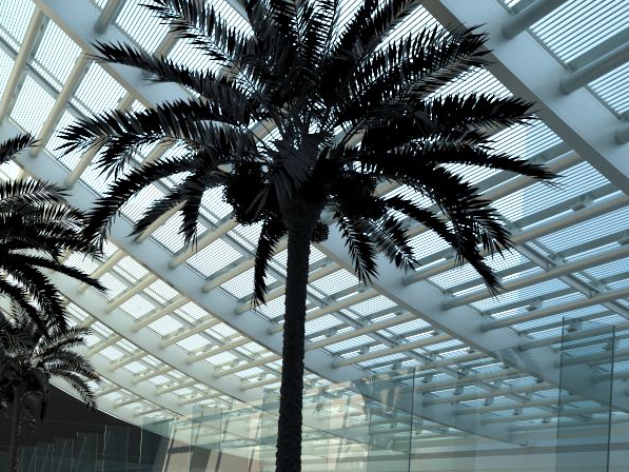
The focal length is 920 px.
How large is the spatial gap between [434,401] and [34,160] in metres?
14.2

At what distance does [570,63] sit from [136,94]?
721 centimetres

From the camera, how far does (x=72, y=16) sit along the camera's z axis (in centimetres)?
1562

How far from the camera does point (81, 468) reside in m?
21.6

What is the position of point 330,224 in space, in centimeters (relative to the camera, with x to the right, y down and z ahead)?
(27, -17, 1670)

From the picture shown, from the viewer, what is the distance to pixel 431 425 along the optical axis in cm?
933

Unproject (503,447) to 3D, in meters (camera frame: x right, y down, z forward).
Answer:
(1.72, 1.88, 8.24)

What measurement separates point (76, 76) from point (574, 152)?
9.07 meters

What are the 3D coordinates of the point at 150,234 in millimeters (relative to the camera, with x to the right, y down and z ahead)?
(-3645, -31, 20904)

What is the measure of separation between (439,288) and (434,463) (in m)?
8.82

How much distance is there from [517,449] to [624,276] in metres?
7.83

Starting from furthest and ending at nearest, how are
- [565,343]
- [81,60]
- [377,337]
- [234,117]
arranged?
[377,337], [81,60], [234,117], [565,343]

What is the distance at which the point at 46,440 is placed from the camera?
37403mm

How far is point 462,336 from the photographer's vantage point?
17.7 m

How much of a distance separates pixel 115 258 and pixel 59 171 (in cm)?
285

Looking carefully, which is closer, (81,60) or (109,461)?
(81,60)

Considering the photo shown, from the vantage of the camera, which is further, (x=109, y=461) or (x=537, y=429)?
(x=109, y=461)

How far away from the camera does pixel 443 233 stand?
1090cm

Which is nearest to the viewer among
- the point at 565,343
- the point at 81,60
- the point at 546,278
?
the point at 565,343

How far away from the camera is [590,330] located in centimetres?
727

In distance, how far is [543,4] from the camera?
1079cm

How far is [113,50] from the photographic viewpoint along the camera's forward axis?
9561 millimetres
